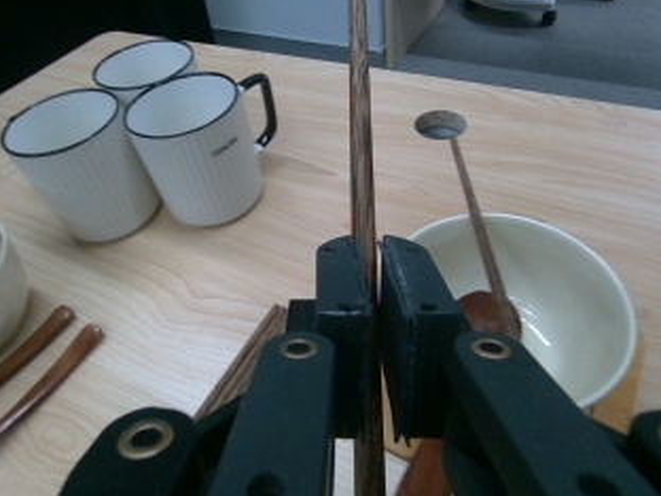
Q1. depth from camera for the bowl @ (x=562, y=299)
Answer in inches. Reply in plain English.
A1. In camera coordinates, the bowl @ (x=562, y=299) has a depth of 10.3 inches.

Q2. depth from camera for the spot at (x=128, y=111)
Answer in inches. Reply in plain English.
A2. In camera coordinates, the spot at (x=128, y=111) has a depth of 13.4 inches.

Q3. depth from camera for the spot at (x=335, y=319)
Answer in inches. Reply in plain English.
A3. In camera coordinates, the spot at (x=335, y=319) has a depth of 3.0 inches.

Q4. depth from camera for the spot at (x=382, y=115)
Answer in inches. Reply in plain English.
A4. In camera coordinates, the spot at (x=382, y=115) has a depth of 18.4 inches.

Q5. depth from camera for the spot at (x=583, y=66)
Answer in inches. Reply in plain English.
A5. In camera coordinates, the spot at (x=583, y=66) has a depth of 61.1 inches.

